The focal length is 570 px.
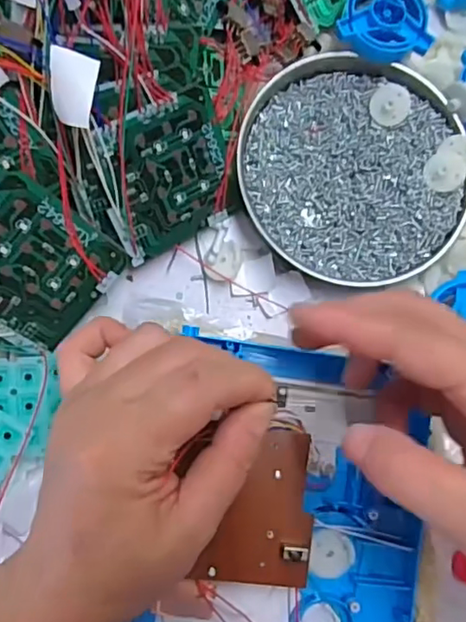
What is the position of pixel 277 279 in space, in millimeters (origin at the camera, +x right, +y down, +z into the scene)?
(26, -18, 332)

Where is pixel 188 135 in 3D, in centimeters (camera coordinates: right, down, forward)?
(-2.3, -9.1, 30.0)

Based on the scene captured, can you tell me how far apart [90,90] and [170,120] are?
55 mm

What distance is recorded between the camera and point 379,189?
338 mm

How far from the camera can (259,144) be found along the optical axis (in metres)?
0.338

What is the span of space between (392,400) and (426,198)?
0.139m

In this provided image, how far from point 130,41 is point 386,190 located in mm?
163

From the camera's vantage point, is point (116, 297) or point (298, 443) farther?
point (116, 297)

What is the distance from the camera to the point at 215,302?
1.084 feet

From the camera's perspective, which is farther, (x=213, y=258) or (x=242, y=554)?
(x=213, y=258)

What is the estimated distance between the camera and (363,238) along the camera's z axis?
334 millimetres

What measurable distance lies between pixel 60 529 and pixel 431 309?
0.163 meters

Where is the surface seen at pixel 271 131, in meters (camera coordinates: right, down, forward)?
(0.023, -0.106, 0.341)

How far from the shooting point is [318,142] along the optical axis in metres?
0.346

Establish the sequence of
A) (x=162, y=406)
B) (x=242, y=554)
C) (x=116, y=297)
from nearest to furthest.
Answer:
(x=162, y=406) → (x=242, y=554) → (x=116, y=297)

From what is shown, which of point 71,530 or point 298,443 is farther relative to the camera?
point 298,443

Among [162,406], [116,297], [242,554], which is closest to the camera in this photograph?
[162,406]

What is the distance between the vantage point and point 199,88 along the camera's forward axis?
294 mm

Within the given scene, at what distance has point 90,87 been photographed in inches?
9.69

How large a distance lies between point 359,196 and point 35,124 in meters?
0.182

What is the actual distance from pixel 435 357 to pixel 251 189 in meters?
0.169

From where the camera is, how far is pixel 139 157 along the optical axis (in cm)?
29.3

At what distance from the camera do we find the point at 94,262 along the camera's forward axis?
11.64 inches
